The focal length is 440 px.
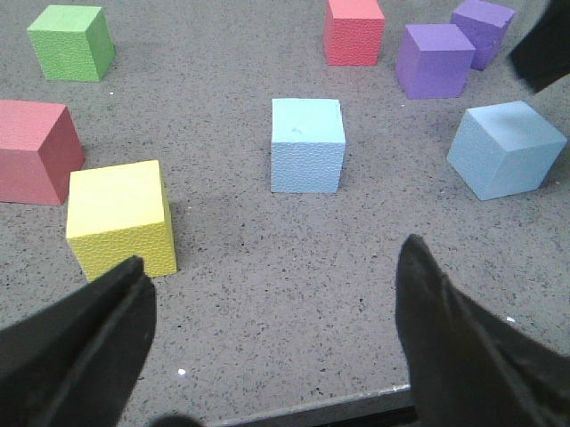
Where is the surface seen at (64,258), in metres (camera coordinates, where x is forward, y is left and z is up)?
(0.333, 0.167, -0.049)

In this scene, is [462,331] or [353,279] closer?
[462,331]

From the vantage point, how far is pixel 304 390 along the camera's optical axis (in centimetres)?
27.1

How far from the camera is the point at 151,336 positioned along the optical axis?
10.6cm

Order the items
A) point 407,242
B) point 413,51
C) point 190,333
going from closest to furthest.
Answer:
point 407,242 < point 190,333 < point 413,51

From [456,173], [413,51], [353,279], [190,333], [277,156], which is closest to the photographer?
[190,333]

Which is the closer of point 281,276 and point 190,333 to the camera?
point 190,333

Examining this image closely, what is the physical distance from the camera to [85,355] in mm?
78

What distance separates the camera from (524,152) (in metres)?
0.355

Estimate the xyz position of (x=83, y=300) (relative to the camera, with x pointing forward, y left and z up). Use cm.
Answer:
(8.2, 3.8, -2.0)

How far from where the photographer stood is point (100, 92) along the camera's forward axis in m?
0.488

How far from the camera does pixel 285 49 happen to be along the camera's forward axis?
1.868ft

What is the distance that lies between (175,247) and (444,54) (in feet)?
1.109

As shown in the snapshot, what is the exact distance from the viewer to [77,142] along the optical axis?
387 mm

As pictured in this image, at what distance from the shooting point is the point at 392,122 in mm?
467

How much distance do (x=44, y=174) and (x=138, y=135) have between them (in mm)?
111

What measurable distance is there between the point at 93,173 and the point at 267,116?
20.6 centimetres

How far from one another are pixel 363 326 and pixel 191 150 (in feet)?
0.760

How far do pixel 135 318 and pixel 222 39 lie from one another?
542mm

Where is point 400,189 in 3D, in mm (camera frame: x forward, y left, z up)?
(396, -104, 4)

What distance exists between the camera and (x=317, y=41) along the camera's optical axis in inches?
23.14

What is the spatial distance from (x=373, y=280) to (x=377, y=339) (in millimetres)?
46

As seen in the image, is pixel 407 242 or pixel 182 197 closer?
pixel 407 242
